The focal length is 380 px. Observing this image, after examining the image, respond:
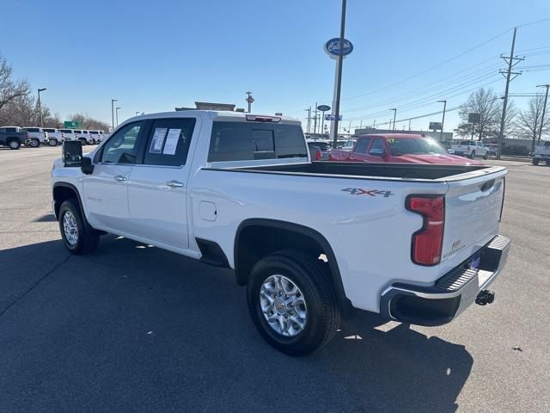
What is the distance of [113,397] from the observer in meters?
2.61

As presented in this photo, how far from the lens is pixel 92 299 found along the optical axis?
4.09m

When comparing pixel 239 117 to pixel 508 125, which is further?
pixel 508 125

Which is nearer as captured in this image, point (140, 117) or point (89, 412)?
point (89, 412)

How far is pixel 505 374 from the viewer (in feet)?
9.53

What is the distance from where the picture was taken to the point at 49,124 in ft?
253

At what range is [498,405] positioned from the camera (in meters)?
2.56

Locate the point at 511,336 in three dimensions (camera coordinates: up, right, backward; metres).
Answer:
(-1.19, 2.17, -3.47)

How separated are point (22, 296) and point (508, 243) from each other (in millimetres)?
4963

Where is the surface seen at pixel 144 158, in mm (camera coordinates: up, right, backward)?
(547, -1494, -4340)

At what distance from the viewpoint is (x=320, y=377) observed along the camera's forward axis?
9.41 ft

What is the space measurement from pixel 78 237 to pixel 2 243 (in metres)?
1.68

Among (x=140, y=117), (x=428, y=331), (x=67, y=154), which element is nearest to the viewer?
(x=428, y=331)

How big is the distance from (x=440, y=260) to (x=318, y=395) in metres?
1.27

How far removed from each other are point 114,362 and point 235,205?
158 centimetres

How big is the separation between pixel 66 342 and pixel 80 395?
2.60 ft

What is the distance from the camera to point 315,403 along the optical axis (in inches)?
102

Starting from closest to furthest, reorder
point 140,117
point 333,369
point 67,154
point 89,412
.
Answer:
point 89,412 < point 333,369 < point 140,117 < point 67,154

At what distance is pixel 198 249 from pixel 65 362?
4.79ft

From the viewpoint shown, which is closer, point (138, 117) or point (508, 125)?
point (138, 117)

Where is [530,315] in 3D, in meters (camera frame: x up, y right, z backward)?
(-1.12, 2.63, -3.89)

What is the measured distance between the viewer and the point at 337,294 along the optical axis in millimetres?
2873

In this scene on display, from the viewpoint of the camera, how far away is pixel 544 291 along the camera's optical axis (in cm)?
450
